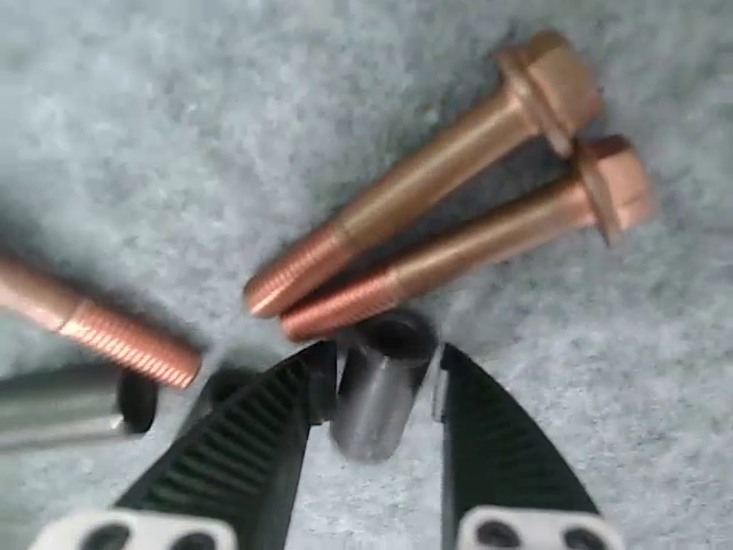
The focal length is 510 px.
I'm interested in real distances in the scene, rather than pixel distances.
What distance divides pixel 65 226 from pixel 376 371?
2.70 inches

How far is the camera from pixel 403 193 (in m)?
0.09

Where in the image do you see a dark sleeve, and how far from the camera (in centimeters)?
[377,391], 11.0 centimeters

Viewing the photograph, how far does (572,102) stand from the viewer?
75 mm

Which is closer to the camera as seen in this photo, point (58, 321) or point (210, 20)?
point (210, 20)

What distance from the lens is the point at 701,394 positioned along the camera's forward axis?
0.14m

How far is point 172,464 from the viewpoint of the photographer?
0.09 meters

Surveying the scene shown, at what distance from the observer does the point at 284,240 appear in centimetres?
10.6

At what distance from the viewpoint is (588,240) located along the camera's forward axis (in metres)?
0.11

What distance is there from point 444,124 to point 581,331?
61mm

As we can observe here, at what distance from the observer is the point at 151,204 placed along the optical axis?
0.331 ft

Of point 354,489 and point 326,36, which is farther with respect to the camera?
point 354,489

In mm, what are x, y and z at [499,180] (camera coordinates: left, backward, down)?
(-23, -99, -18)

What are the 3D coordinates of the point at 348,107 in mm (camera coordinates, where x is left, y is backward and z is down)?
(5, -91, -30)

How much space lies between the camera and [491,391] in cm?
10.6

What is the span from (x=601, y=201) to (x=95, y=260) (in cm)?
9.9

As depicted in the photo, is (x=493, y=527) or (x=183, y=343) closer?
(x=493, y=527)

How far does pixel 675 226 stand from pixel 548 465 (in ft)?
0.18
